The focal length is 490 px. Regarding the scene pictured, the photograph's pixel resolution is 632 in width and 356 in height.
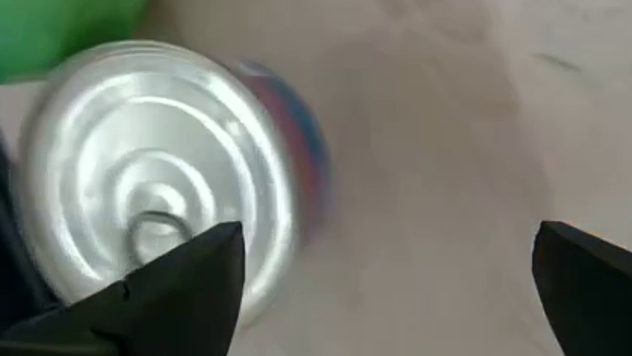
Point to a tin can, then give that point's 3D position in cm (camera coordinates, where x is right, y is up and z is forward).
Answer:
(164, 190), at (-3.9, -0.3, 12.9)

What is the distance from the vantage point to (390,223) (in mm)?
156

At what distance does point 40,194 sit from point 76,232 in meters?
0.015

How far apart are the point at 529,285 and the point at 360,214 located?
0.056 meters

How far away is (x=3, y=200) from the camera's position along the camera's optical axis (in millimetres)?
202

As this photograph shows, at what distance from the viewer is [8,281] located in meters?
0.210

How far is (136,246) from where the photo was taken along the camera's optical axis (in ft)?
0.444

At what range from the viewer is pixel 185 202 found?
0.420ft

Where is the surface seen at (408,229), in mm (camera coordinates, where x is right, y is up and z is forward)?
(30, -16, 154)

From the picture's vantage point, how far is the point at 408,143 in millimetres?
148

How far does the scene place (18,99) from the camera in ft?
0.618

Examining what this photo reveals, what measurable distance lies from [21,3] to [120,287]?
78mm

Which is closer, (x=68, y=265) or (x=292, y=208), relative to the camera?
(x=292, y=208)

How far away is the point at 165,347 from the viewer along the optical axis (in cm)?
7.1

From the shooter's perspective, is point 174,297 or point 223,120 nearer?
point 174,297

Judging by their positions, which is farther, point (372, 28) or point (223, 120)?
point (372, 28)

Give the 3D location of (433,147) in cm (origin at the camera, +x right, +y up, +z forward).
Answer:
(3.6, 0.9, 14.7)

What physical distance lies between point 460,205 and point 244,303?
2.76 inches
